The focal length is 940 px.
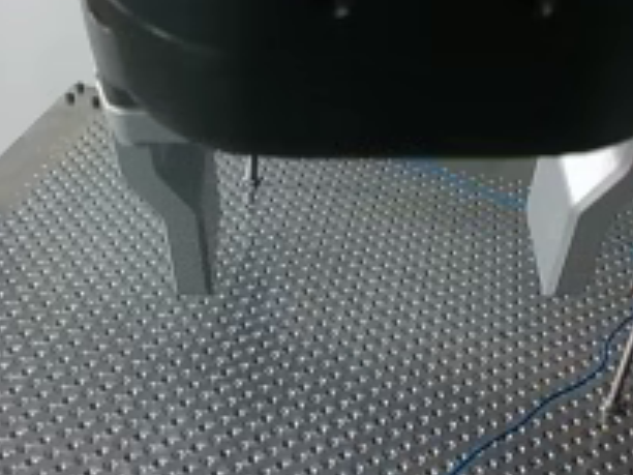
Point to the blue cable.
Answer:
[513, 429]

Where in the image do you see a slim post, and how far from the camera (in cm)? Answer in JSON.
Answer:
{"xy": [631, 352], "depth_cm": 68.8}

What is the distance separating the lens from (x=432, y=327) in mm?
778

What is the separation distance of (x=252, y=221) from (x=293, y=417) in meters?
0.261

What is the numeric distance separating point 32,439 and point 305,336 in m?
0.225

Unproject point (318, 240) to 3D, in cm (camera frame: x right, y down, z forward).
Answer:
(0.1, 0.3, 87.4)

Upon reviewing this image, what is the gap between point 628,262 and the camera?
887 millimetres

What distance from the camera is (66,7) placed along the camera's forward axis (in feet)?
5.108

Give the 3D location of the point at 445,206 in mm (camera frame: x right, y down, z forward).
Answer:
(129, -31, 946)

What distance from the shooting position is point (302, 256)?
848mm

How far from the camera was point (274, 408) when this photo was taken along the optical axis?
0.680m

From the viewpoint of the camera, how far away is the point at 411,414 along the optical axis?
0.687 m

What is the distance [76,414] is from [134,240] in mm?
224

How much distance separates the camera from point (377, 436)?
66.5 centimetres

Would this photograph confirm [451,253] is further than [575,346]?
Yes

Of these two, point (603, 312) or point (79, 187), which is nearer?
point (603, 312)

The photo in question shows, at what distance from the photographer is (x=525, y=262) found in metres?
0.870

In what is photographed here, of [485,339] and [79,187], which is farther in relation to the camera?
[79,187]

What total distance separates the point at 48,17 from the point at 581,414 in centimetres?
119.0
